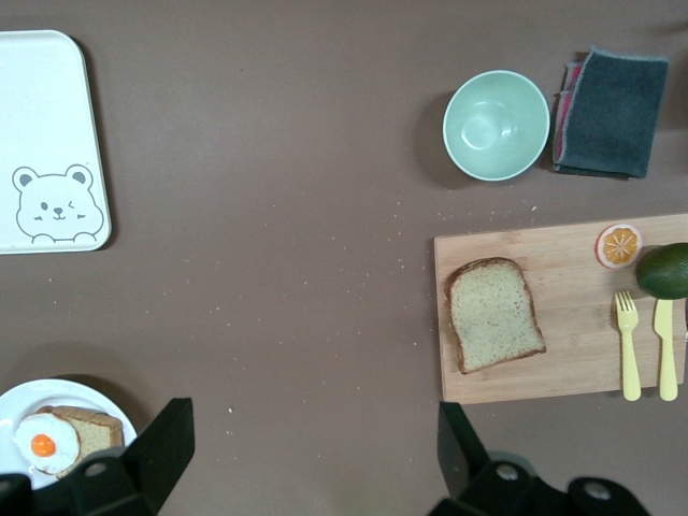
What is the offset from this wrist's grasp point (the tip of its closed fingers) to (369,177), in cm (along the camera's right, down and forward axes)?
(4.0, -16.4, 36.8)

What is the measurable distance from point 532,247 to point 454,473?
46.6 centimetres

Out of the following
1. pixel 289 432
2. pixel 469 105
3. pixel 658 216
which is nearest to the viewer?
pixel 469 105

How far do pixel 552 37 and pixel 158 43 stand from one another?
1.563ft

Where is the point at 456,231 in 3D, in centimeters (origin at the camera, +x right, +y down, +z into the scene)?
(14.4, -3.7, 54.5)

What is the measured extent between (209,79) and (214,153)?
89mm

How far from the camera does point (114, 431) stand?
0.565 m

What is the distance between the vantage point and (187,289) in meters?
0.566

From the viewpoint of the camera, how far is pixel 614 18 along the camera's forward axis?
490 mm

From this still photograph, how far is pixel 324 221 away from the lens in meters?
0.544

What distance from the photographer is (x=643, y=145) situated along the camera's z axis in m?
0.502

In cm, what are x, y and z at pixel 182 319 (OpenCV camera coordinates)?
(-22.8, 8.3, 57.5)

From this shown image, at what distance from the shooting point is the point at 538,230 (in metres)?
0.530

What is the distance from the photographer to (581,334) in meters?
0.556

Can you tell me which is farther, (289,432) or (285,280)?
(289,432)

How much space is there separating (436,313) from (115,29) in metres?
0.541

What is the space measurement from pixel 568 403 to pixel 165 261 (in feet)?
1.958

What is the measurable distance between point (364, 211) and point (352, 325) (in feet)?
0.514

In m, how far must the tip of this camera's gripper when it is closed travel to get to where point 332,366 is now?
0.430

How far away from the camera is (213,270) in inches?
22.02

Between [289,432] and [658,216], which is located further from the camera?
[289,432]

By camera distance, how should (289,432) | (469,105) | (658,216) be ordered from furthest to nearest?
(289,432) > (658,216) > (469,105)

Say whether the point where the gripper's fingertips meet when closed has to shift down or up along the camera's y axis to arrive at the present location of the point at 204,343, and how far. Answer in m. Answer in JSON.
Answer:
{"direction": "down", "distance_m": 0.057}

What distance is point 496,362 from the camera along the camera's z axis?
0.559 meters

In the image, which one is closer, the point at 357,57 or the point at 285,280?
the point at 357,57

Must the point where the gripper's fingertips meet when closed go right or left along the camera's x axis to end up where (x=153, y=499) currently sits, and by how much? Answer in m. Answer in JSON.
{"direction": "left", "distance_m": 0.045}

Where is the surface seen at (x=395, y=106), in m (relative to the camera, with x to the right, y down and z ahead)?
(0.060, -0.189, 0.514)
